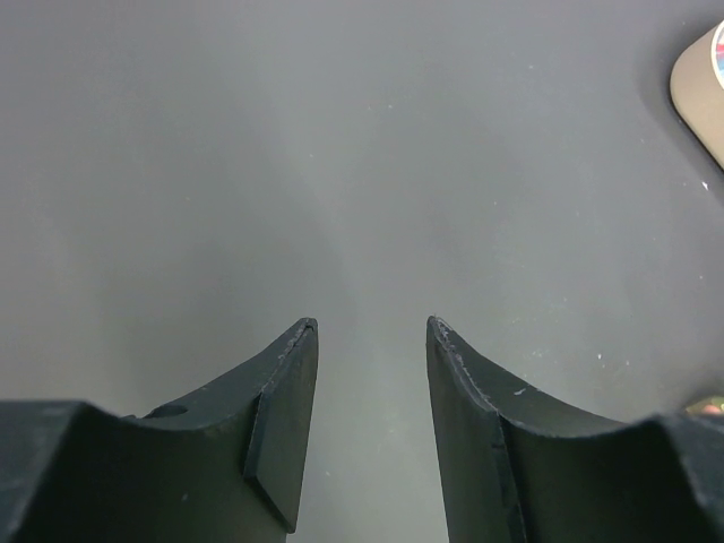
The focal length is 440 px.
Work out how far the spot at pixel (319, 191) is from the camera's viewpoint.
A: 53 cm B: 29 cm
Answer:
B: 29 cm
the camera and the spot at pixel (587, 46) more than 15 cm apart?
A: Yes B: No
Answer:
A: Yes
What is the distance between the camera and the spot at pixel (529, 62)?
A: 32 cm B: 19 cm
Answer:
A: 32 cm
Along the viewing direction, how far away is the spot at pixel (184, 97)?
A: 29 cm B: 14 cm
Answer:
A: 29 cm
please estimate depth for the spot at pixel (322, 341)
A: 28 cm B: 15 cm C: 51 cm
Answer:
A: 28 cm
